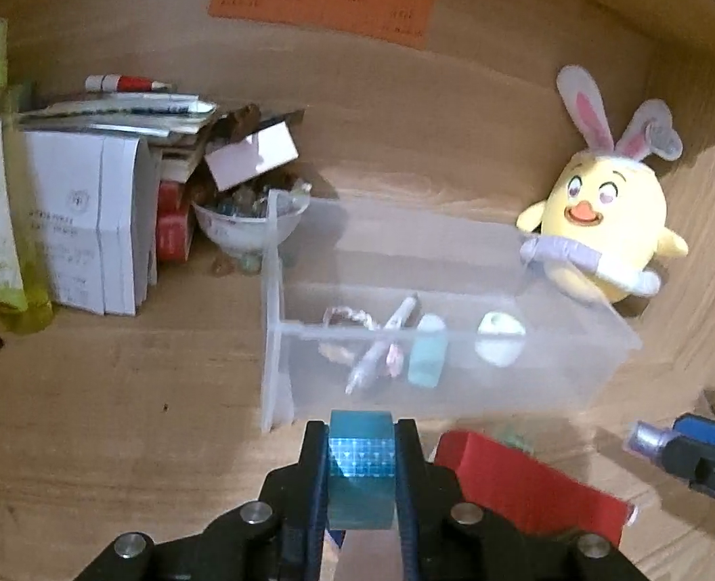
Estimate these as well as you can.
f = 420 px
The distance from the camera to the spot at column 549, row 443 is 25cm.
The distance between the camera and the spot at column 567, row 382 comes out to 26cm.
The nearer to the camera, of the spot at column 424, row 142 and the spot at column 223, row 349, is the spot at column 223, row 349.
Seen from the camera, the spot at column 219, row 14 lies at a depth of 30cm.
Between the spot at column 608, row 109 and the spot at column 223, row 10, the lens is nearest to the spot at column 223, row 10.
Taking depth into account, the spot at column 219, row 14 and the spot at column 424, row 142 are 25cm apart.
